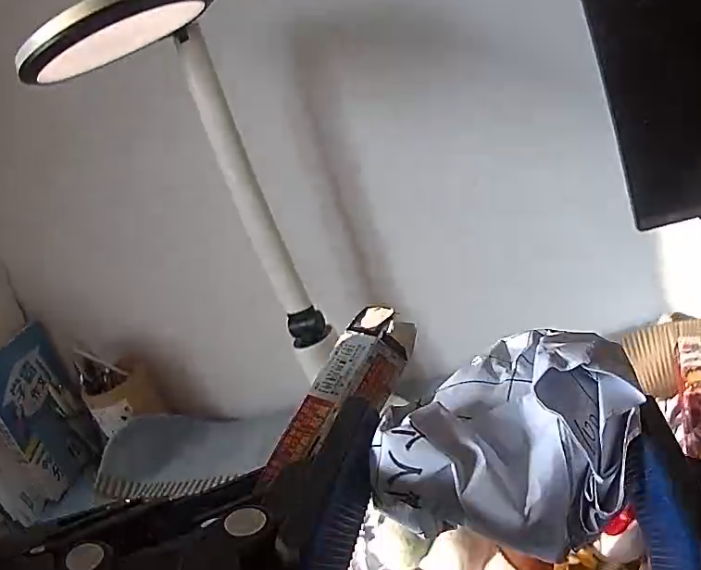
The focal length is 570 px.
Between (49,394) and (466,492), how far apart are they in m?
0.793

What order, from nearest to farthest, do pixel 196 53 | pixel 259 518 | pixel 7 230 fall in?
1. pixel 259 518
2. pixel 196 53
3. pixel 7 230

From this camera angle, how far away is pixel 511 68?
45.9 centimetres

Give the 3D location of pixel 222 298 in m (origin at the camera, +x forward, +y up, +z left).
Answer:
(0.642, -0.016, 0.147)

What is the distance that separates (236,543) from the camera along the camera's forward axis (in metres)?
0.076

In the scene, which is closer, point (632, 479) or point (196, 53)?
point (632, 479)

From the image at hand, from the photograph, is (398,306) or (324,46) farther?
(398,306)

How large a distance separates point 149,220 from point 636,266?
526 mm

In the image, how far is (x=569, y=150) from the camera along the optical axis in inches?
18.72

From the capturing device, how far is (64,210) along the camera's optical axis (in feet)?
2.155

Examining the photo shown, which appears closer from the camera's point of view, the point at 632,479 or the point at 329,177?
the point at 632,479

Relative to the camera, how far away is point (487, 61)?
46.3cm

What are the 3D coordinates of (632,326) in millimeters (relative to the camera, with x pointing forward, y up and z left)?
(531, -45, -284)

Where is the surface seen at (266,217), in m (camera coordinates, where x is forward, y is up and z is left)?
(0.506, 0.059, 0.076)

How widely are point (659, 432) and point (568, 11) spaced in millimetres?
442

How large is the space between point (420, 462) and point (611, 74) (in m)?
0.342

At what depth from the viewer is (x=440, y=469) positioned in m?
0.104

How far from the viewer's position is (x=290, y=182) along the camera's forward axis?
56.1 centimetres

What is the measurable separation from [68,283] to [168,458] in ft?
0.849

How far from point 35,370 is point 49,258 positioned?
0.158 meters

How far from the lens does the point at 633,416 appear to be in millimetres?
97

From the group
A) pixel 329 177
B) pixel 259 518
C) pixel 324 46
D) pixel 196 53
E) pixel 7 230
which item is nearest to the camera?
pixel 259 518

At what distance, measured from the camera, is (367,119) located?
1.688 feet
